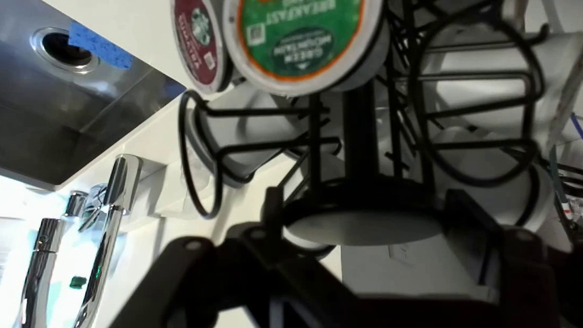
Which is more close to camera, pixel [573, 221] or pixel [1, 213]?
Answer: pixel [573, 221]
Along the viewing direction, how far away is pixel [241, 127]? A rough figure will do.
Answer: 188 mm
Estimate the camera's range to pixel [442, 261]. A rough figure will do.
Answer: 664 mm
